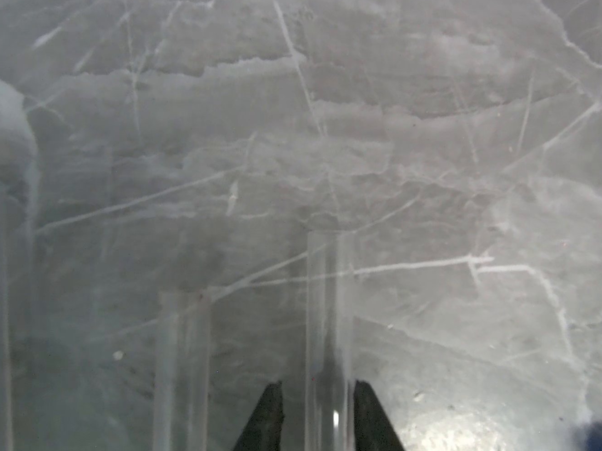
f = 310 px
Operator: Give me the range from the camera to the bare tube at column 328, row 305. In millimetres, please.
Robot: Maybe 105 mm.
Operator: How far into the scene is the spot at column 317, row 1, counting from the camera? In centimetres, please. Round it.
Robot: 12 cm from the camera.
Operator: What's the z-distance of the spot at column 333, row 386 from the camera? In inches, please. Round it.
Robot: Looks like 4 in.
